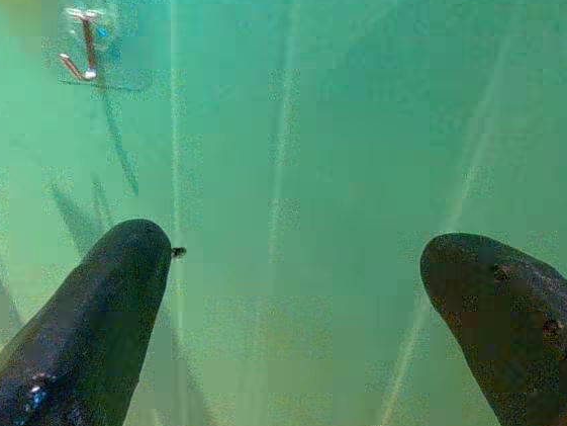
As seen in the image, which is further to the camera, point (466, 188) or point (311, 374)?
point (311, 374)

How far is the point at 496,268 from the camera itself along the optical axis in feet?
0.25

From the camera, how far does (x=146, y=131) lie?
190 millimetres

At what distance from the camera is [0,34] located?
18.5cm

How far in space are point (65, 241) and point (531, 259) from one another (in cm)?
23.2

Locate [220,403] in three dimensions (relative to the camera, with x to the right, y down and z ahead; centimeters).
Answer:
(-4.0, 12.2, 26.2)

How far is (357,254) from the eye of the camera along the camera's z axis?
0.634ft

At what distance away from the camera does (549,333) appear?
0.212 feet

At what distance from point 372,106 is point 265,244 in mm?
83

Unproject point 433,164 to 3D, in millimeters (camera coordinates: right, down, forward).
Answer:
(60, -20, 168)

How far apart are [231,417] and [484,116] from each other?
0.23 m

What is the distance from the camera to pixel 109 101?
187mm

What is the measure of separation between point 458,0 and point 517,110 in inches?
1.78

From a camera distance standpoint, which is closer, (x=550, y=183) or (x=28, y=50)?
(x=550, y=183)

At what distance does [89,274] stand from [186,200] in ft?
0.44

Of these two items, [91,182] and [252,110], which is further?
[91,182]

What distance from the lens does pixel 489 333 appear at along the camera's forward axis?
0.08 meters

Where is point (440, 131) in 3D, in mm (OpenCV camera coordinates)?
(61, -32, 162)

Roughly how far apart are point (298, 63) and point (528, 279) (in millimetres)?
120

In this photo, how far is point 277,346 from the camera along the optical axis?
230 mm

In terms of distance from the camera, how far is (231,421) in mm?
267

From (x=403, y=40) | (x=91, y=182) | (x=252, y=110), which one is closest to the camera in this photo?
(x=403, y=40)

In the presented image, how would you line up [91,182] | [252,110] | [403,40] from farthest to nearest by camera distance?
[91,182] → [252,110] → [403,40]
